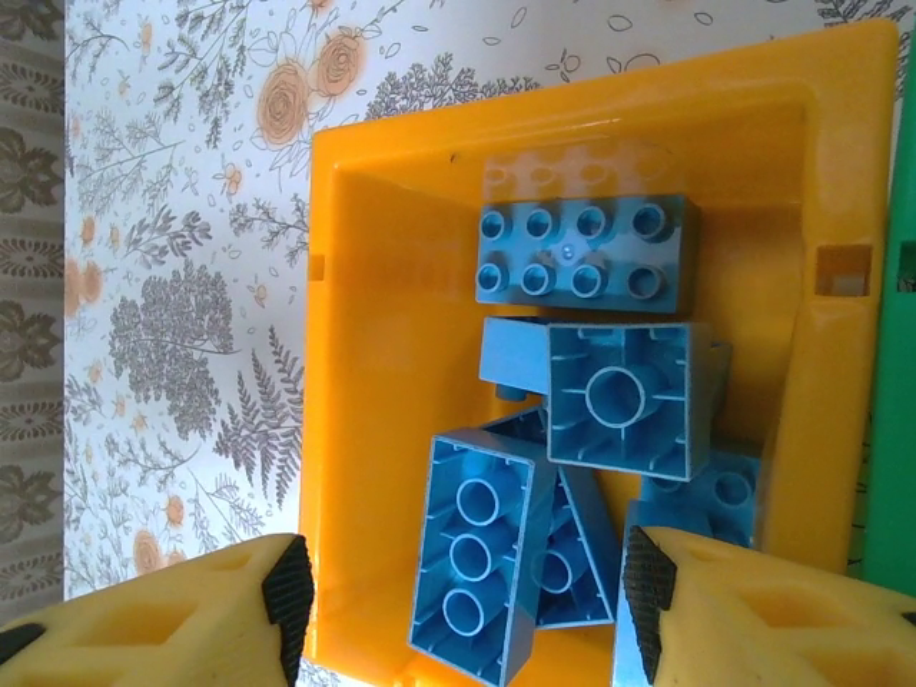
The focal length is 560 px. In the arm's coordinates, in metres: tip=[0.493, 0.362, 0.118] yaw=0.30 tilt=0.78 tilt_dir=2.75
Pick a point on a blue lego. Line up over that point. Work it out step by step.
Blue lego: pixel (598, 254)
Going straight down, the gripper lands at: (628, 477)
Offset right in the picture ≈ -0.003 m
Offset up in the picture ≈ 0.061 m
Picture right, in the arm's axes = (cos(yaw), sin(yaw)) = (cos(0.30), sin(0.30)) = (0.955, 0.296)
Picture up, in the arm's axes = (-sin(yaw), cos(yaw)) = (-0.296, 0.955)
Move = offset right * picture right + offset up * picture up = -0.003 * (0.955, 0.296) + 0.061 * (-0.296, 0.955) = (-0.021, 0.057) m
Goal = tip + move = (0.493, 0.362) + (-0.021, 0.057) = (0.472, 0.419) m
Distance to move = sqrt((-0.021)^2 + 0.057^2) = 0.061 m
Lined up before moving (within 0.02 m)? 0.061 >= 0.02, so no
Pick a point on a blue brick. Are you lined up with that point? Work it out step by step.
Blue brick: pixel (631, 392)
Going straight down, the gripper lands at: (628, 477)
Offset right in the picture ≈ 0.010 m
Offset up in the picture ≈ 0.024 m
Picture right, in the arm's axes = (cos(yaw), sin(yaw)) = (cos(0.30), sin(0.30)) = (0.955, 0.296)
Picture up, in the arm's axes = (-sin(yaw), cos(yaw)) = (-0.296, 0.955)
Move = offset right * picture right + offset up * picture up = 0.010 * (0.955, 0.296) + 0.024 * (-0.296, 0.955) = (0.002, 0.026) m
Goal = tip + move = (0.493, 0.362) + (0.002, 0.026) = (0.495, 0.388) m
Distance to move = sqrt(0.002^2 + 0.026^2) = 0.026 m
Lined up (within 0.02 m)? 0.026 >= 0.02, so no
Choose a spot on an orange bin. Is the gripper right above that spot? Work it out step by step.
Orange bin: pixel (770, 132)
Going straight down, the gripper lands at: (628, 477)
Offset right in the picture ≈ 0.043 m
Offset up in the picture ≈ 0.071 m
Picture right, in the arm's axes = (cos(yaw), sin(yaw)) = (cos(0.30), sin(0.30)) = (0.955, 0.296)
Picture up, in the arm's axes = (-sin(yaw), cos(yaw)) = (-0.296, 0.955)
Move = offset right * picture right + offset up * picture up = 0.043 * (0.955, 0.296) + 0.071 * (-0.296, 0.955) = (0.020, 0.081) m
Goal = tip + move = (0.493, 0.362) + (0.020, 0.081) = (0.513, 0.443) m
Distance to move = sqrt(0.020^2 + 0.081^2) = 0.083 m
Lined up (within 0.02 m)? 0.083 >= 0.02, so no
